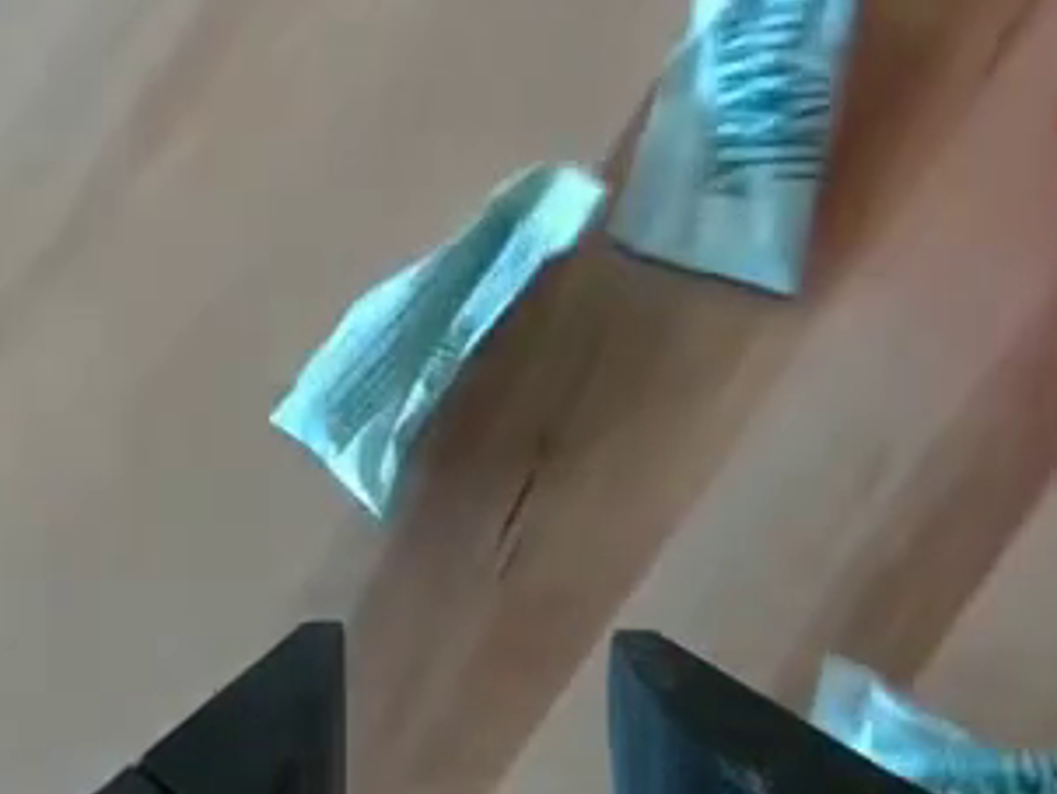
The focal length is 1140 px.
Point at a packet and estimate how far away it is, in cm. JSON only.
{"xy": [736, 145], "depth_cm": 17.5}
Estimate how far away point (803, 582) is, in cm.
17.7
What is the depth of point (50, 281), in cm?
18.6
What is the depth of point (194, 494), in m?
0.183
